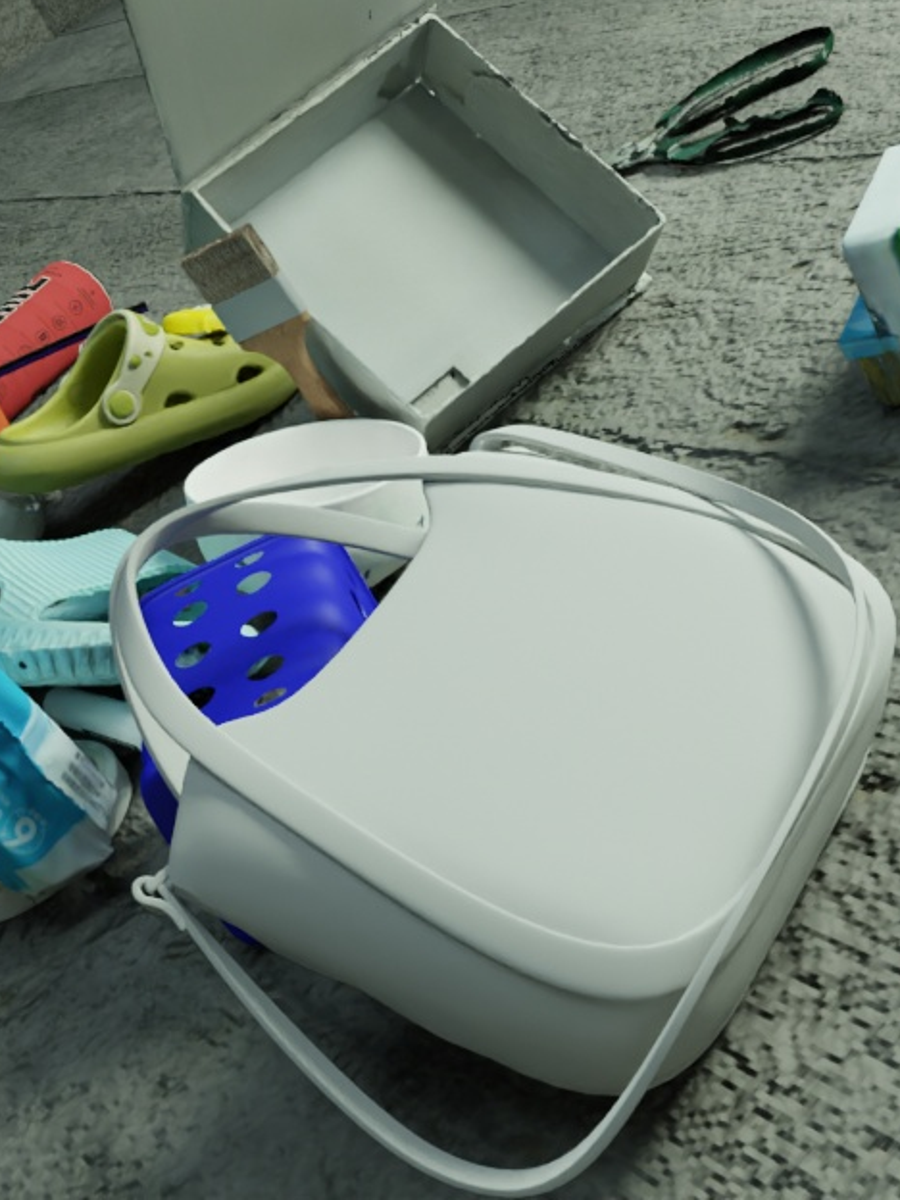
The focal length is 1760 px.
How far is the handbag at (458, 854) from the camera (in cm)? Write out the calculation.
Edge pixels: (111, 632), (898, 632)
Real span: about 21.9 cm
Apparent span = 898 - 111 = 787 px
Distance = focal length * real span / apparent span = 1760 * 21.9 / 787 = 49.0 cm
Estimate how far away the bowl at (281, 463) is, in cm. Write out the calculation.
Edge pixels: (185, 497), (426, 497)
Real span: about 10.2 cm
Apparent span = 426 - 185 = 241 px
Distance = focal length * real span / apparent span = 1760 * 10.2 / 241 = 74.5 cm
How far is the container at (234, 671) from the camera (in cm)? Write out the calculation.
Edge pixels: (350, 557), (139, 789)
Real span: about 10.8 cm
Apparent span = sqrt((350 - 139)^2 + (789 - 557)^2) = 314 px
Distance = focal length * real span / apparent span = 1760 * 10.8 / 314 = 60.5 cm
